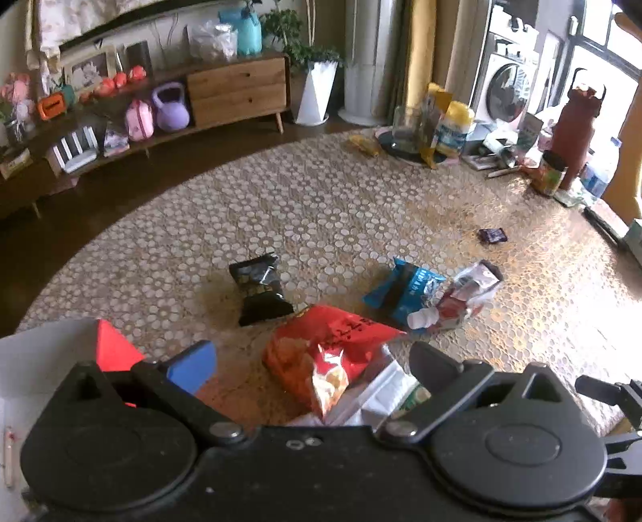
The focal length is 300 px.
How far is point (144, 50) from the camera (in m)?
1.037
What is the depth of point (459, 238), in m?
0.383
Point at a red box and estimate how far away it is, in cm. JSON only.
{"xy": [114, 349], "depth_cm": 18.3}
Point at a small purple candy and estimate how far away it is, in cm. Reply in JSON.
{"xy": [492, 235], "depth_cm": 37.6}
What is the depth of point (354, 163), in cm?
48.9
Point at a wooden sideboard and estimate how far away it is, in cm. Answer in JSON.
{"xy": [237, 90], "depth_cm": 124.8}
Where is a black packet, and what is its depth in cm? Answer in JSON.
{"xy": [261, 289], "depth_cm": 29.2}
